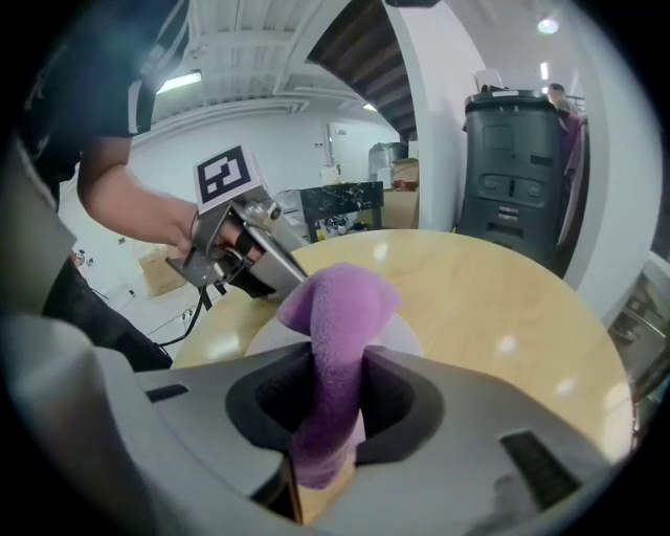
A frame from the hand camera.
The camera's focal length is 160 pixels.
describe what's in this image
A gripper holds a purple fuzzy cloth over a white round item on a light wood table, while a person on the left holds another gripper device with a black and white marker on it, in a white-walled room with a big dark bin-like unit in the back.
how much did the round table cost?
can't tell from a photo
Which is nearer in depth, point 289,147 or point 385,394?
I'd say point 385,394.
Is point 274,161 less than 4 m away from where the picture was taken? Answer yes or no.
yes
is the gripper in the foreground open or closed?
It's closed on the item between its jaws.
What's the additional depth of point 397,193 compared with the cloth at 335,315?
Point 397,193 is 0.8 m farther back.
